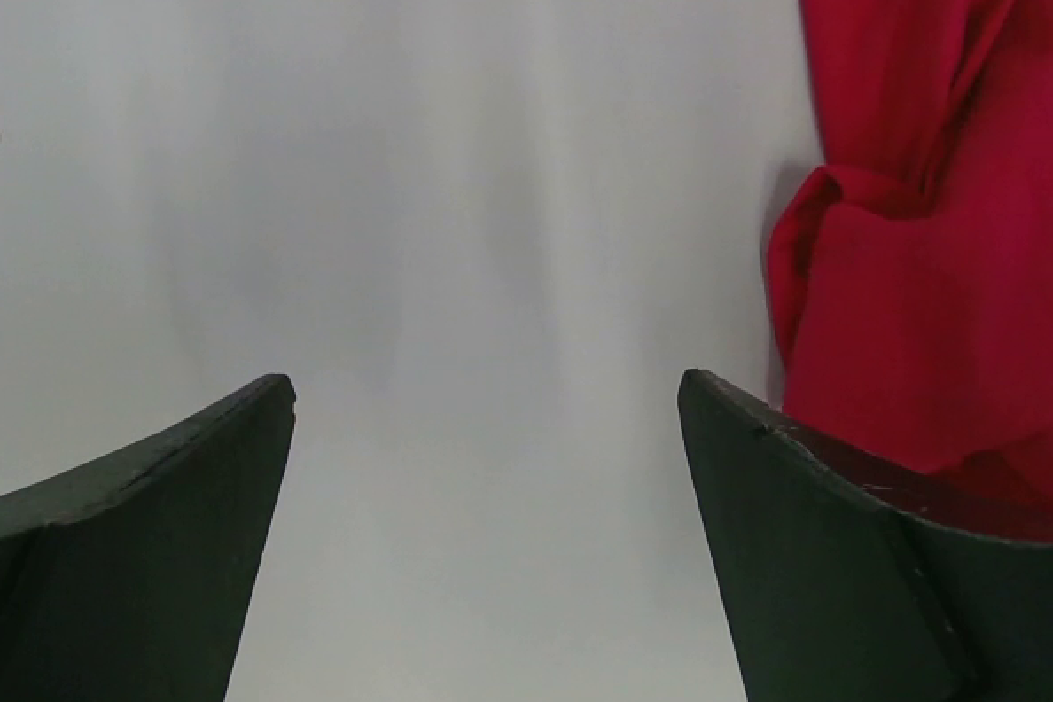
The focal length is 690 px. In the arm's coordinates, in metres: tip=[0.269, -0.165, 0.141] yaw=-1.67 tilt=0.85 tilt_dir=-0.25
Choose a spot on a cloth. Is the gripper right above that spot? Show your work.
Cloth: at (908, 268)
Going straight down, the gripper lands at: (432, 336)
Gap right in the picture ~ 0.187 m
Gap up in the picture ~ 0.026 m
Picture right, in the arm's axes = (cos(yaw), sin(yaw)) = (cos(-1.67), sin(-1.67)) = (-0.099, -0.995)
Picture up, in the arm's axes = (-sin(yaw), cos(yaw)) = (0.995, -0.099)
Move = gap right * picture right + gap up * picture up = 0.187 * (-0.099, -0.995) + 0.026 * (0.995, -0.099) = (0.007, -0.189) m
Goal = tip + move = (0.269, -0.165) + (0.007, -0.189) = (0.276, -0.354) m
Distance to move = sqrt(0.007**2 + (-0.189)**2) = 0.189 m
Lined up (within 0.02 m)? 0.189 >= 0.02, so no
